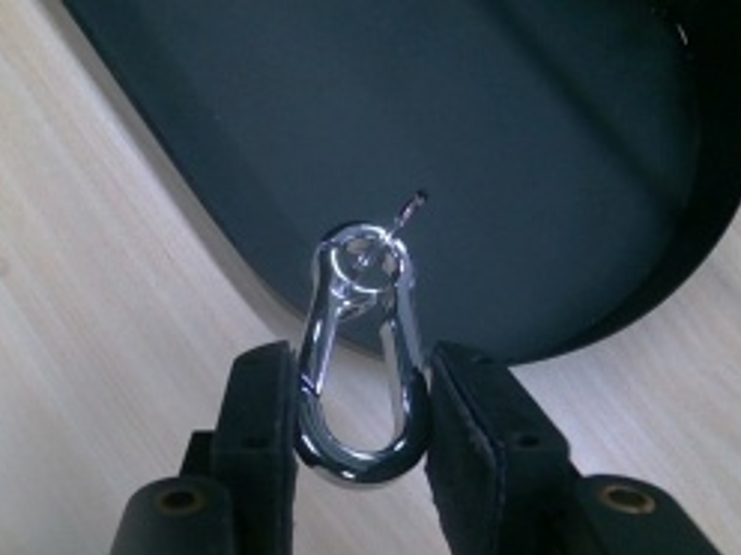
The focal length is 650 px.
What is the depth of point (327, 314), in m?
0.111
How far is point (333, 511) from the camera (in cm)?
19.3
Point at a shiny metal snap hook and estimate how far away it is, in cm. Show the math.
Location: (363, 273)
Opposite edges: (363, 225), (363, 484)
Size in pixels = 484 - 225 = 259 px
Real size ~ 4.3 cm
Distance from the camera = focal length * real size / size in pixels = 650 * 4.3 / 259 = 10.8 cm
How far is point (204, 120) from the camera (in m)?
0.202
